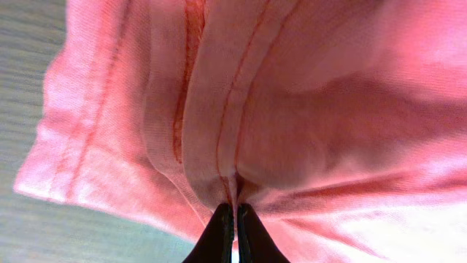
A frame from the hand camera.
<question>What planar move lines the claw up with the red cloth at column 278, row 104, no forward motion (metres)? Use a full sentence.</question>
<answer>Relative to where the gripper currently aims, the red cloth lies 0.017 m to the right and 0.043 m up.</answer>
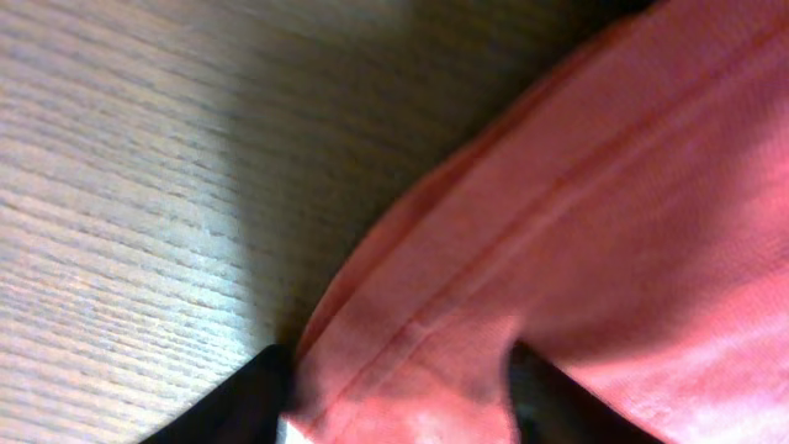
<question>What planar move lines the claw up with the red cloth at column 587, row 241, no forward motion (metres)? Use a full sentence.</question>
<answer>Relative to where the gripper currently aims, the red cloth lies 0.037 m to the right and 0.035 m up.</answer>
